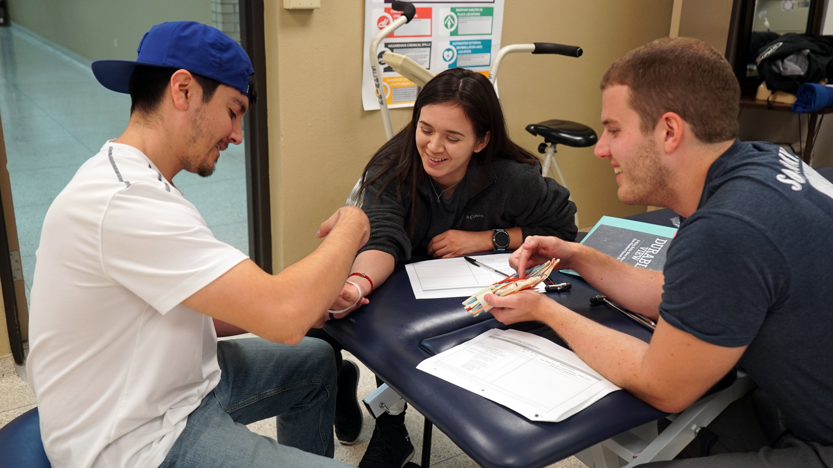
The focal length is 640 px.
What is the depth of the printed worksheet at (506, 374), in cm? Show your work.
Endpoints: (416, 366), (620, 388)
True size: about 34.8 cm
Size in pixels = sqrt((620 - 416)^2 + (388 - 366)^2) = 205 px
Distance from the camera = focal length * true size / size in pixels = 640 * 34.8 / 205 = 108.6 cm
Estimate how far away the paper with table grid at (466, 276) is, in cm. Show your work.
Endpoints: (409, 280), (514, 271)
True size: about 24.6 cm
Size in pixels = sqrt((514 - 409)^2 + (280 - 271)^2) = 105 px
Distance from the camera = focal length * true size / size in pixels = 640 * 24.6 / 105 = 149.9 cm
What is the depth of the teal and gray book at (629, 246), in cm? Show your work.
Endpoints: (581, 240), (666, 256)
True size: about 22.9 cm
Size in pixels = sqrt((666 - 581)^2 + (256 - 240)^2) = 86 px
Distance from the camera = focal length * true size / size in pixels = 640 * 22.9 / 86 = 170.4 cm
